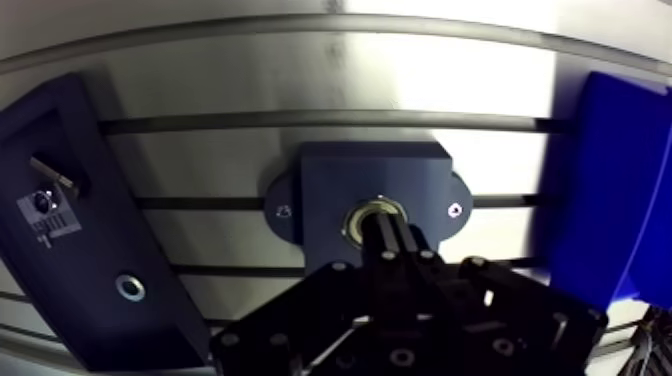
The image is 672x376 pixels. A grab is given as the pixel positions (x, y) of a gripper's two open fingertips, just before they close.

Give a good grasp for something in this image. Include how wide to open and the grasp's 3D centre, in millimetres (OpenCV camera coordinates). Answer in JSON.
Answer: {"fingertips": [[29, 195], [71, 196]], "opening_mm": 39, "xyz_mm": [-179, 3, 207]}

